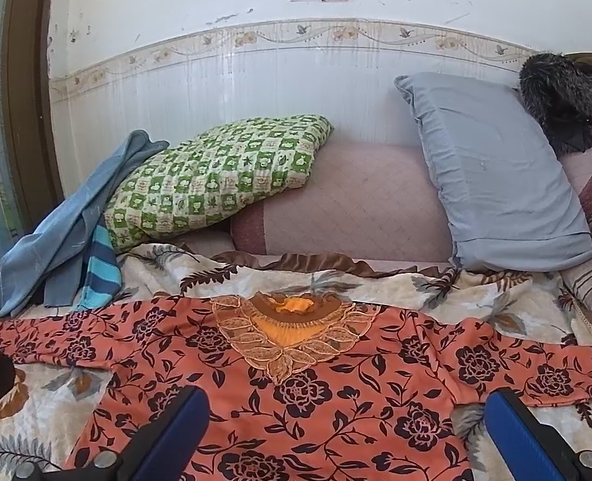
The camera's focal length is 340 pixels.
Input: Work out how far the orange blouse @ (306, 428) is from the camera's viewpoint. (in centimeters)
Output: Roughly 34.5cm from the viewpoint.
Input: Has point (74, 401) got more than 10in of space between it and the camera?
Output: yes
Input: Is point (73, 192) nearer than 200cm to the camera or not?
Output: yes
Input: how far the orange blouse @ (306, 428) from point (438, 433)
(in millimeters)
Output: I'd say 155mm.
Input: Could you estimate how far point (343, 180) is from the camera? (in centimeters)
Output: Around 76.7cm.
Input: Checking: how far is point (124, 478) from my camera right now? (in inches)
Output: Close to 2.3in.
